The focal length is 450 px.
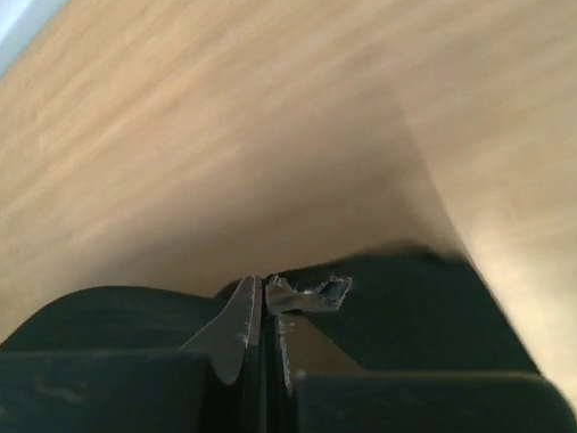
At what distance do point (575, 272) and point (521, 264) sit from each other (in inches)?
0.92

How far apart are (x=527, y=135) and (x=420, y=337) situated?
4.88 inches

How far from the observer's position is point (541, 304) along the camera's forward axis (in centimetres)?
23.0

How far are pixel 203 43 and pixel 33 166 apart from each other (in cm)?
23.5

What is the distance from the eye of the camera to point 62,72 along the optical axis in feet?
1.225

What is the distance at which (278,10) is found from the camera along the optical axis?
0.883ft

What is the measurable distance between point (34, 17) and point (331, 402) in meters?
0.438

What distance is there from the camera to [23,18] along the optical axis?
1.221 feet

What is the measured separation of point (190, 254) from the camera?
34.2 cm

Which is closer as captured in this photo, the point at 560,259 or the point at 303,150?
the point at 560,259

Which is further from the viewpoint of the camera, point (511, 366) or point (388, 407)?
point (511, 366)

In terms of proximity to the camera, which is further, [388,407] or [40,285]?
[40,285]

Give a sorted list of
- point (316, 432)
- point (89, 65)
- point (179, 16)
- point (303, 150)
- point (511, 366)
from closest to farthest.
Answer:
point (316, 432) → point (511, 366) → point (303, 150) → point (179, 16) → point (89, 65)

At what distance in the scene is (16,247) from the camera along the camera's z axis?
1.534 ft

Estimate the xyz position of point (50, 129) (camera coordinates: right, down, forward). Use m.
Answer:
(-0.215, -0.079, 0.397)

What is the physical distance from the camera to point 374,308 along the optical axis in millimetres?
275

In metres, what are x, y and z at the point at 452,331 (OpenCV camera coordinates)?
(0.094, 0.065, 0.255)

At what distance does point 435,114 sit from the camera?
0.780 ft

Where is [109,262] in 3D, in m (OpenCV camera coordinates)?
(-0.161, 0.041, 0.393)

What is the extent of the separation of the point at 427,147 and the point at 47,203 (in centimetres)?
35.7

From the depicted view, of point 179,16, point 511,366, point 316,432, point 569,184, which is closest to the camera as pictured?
point 316,432

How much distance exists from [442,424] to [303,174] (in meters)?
0.254

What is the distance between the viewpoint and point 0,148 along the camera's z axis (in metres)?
0.444
